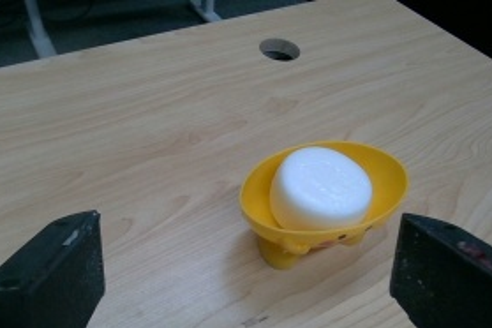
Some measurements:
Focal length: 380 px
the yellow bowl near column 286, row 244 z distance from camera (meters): 0.24
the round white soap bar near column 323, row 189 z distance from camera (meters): 0.25
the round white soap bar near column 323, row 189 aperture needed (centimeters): 6
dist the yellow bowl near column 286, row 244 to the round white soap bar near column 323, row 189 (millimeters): 43
